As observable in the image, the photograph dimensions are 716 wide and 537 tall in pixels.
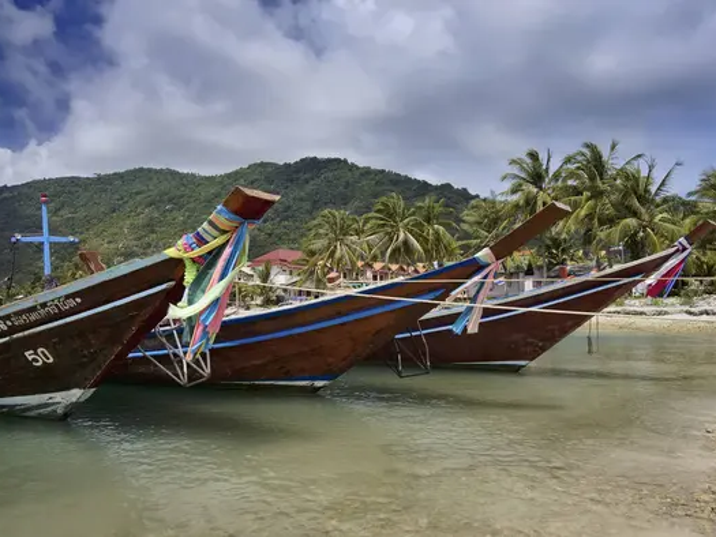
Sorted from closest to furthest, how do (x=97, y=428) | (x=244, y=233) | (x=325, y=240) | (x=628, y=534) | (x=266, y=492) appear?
1. (x=628, y=534)
2. (x=266, y=492)
3. (x=244, y=233)
4. (x=97, y=428)
5. (x=325, y=240)

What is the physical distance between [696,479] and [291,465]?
4.15 metres

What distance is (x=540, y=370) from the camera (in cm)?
1429

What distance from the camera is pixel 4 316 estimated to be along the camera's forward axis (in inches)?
316

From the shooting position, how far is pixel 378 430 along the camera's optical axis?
8.49 meters

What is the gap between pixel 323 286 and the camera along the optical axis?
119 feet

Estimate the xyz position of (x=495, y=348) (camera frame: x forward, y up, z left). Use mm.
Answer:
(13187, -1708, -2950)

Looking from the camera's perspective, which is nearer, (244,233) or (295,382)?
(244,233)

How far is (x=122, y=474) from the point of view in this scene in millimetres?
6691

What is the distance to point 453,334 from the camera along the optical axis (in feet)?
43.1

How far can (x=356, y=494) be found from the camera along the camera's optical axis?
5.87m

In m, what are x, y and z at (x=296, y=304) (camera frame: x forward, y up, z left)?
(9.68, -0.56, 0.96)

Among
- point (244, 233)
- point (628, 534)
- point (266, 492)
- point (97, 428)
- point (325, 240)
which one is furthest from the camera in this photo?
point (325, 240)

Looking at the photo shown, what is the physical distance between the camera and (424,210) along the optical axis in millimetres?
37191

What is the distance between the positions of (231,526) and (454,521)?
6.11 feet

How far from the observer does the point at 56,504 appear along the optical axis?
19.1ft

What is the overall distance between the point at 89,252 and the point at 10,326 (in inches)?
173

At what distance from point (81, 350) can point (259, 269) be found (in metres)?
42.0

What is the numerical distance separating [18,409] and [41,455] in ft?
4.90

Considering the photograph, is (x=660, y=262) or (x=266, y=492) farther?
(x=660, y=262)

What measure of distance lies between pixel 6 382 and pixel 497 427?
667 cm

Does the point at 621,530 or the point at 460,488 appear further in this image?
the point at 460,488

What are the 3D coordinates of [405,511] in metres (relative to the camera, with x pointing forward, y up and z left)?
(5.39, -2.12, -0.42)
